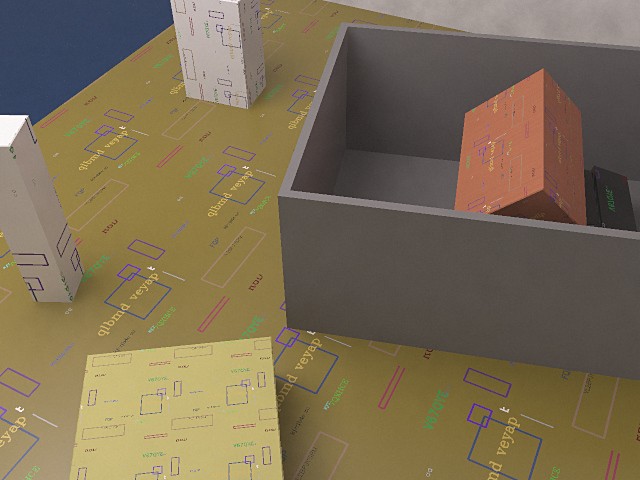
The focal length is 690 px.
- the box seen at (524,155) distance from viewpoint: 60 cm
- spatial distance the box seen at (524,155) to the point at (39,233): 44 cm
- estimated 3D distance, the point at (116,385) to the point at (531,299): 35 cm
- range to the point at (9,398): 62 cm
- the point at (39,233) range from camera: 63 cm
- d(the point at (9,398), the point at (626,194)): 65 cm
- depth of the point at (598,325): 59 cm
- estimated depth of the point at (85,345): 66 cm
